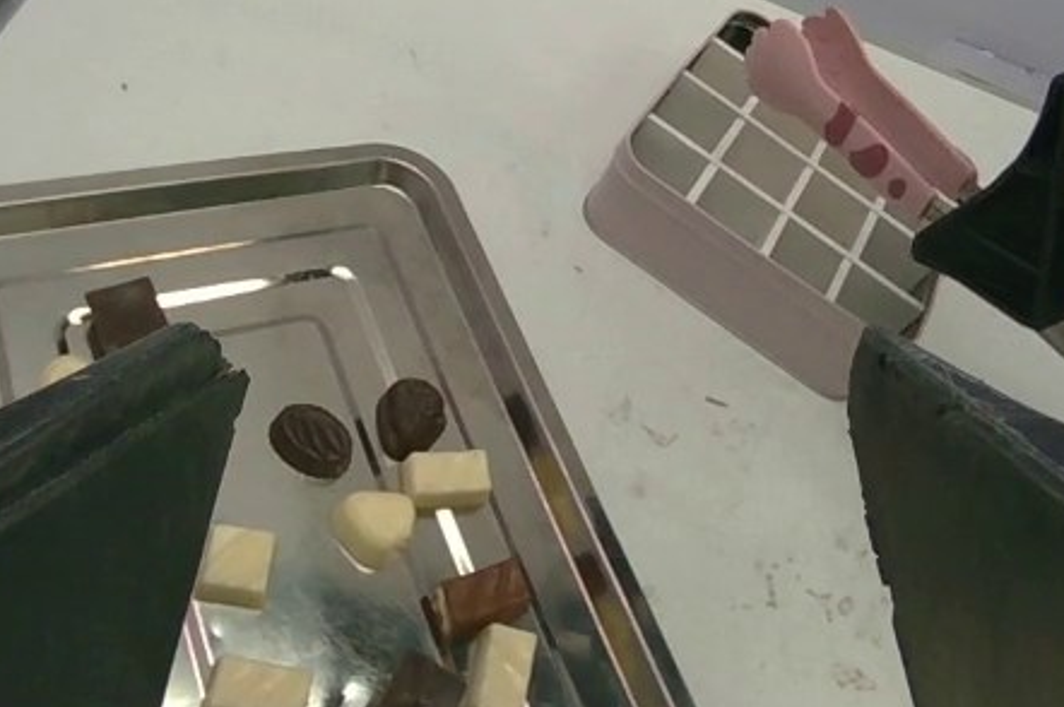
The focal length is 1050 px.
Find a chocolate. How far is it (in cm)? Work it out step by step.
Pixel: (311, 438)
Opposite edges: (273, 421), (350, 460)
Size in the image = √((350 − 273)² + (460 − 421)²) = 86 px
Actual size ≈ 3.5 cm
Distance = focal length × actual size / size in the image = 1050 × 3.5 / 86 = 42.7 cm
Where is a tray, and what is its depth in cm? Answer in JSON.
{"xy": [304, 248], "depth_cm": 49.3}
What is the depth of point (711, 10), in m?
0.730
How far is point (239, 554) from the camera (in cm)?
38.4
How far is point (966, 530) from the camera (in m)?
0.103
